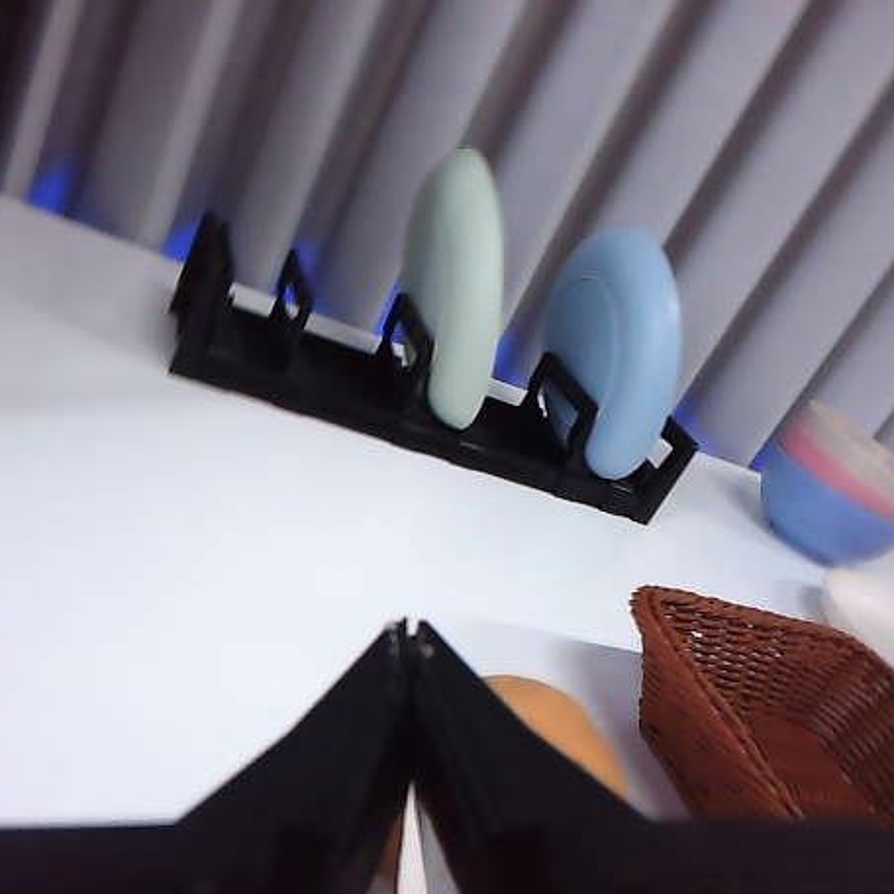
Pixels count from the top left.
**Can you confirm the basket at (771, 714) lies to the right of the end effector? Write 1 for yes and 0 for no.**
1

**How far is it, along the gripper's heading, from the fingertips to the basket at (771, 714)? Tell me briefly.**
Looks like 31.5cm.

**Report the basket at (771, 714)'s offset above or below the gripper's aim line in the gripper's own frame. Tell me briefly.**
Should be 23.7cm down.

